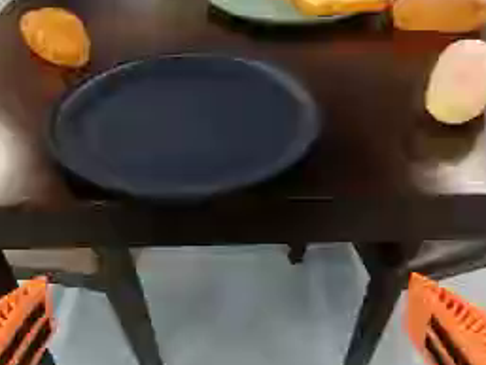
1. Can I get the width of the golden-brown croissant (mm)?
81 millimetres
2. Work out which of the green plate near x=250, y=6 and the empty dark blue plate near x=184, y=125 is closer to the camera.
the empty dark blue plate
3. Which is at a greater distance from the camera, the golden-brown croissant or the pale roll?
the golden-brown croissant
